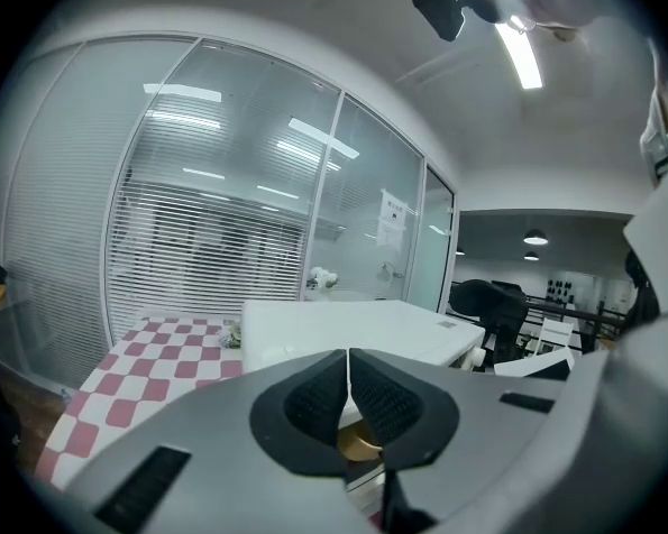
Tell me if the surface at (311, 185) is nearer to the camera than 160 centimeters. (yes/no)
Yes
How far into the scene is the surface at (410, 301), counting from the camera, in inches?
62.7 inches
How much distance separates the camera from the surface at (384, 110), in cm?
108.4 centimeters
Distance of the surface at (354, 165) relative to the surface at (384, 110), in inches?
27.8 inches
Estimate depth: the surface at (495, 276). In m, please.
4.006 meters
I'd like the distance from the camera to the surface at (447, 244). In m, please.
1.953 meters
